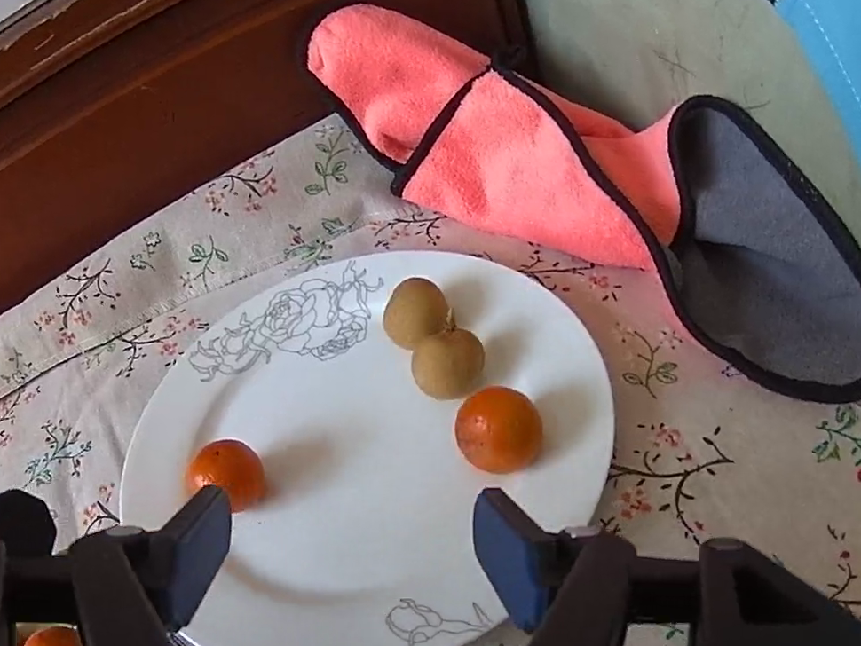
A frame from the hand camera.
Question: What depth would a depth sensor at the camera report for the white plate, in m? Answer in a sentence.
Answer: The range from the camera to the white plate is 0.224m.

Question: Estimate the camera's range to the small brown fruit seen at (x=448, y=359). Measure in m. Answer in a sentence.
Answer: The range from the camera to the small brown fruit seen at (x=448, y=359) is 0.257m.

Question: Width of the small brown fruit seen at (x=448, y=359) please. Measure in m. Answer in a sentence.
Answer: To fit around the small brown fruit seen at (x=448, y=359), the fingers should spread 0.028m.

